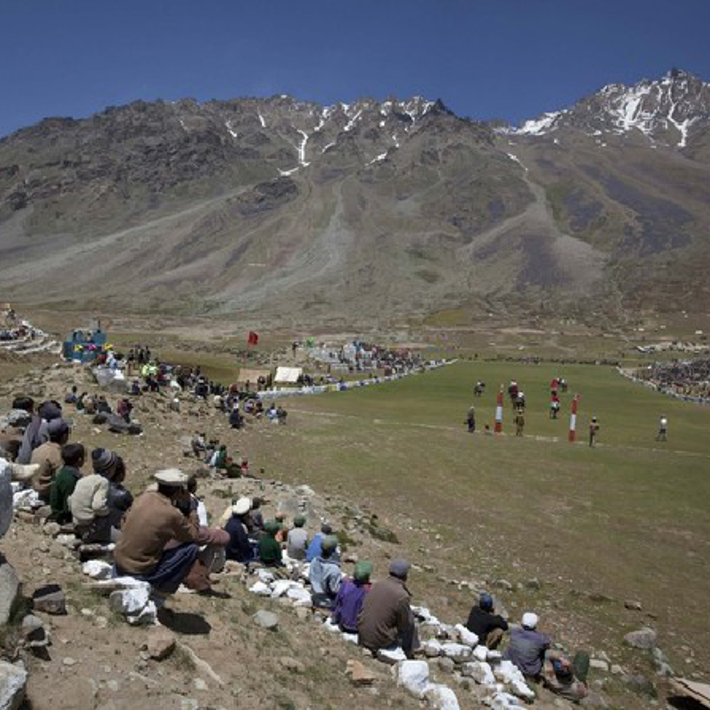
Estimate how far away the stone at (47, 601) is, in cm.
630.9
